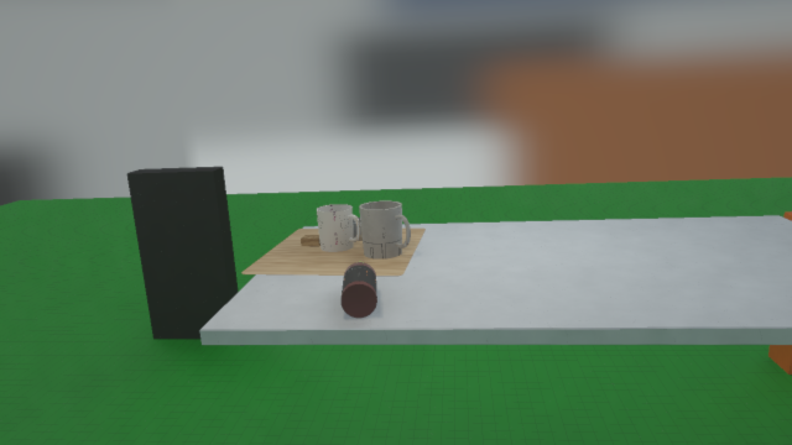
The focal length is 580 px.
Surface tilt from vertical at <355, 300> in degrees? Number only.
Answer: 0
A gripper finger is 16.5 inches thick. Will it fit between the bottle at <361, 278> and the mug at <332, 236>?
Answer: No.
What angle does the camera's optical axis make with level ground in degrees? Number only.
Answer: 14
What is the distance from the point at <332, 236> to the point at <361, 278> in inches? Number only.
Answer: 15.0
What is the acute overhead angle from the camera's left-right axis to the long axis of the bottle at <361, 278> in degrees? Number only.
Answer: 87
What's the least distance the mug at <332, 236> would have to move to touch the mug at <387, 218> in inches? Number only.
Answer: 0.4
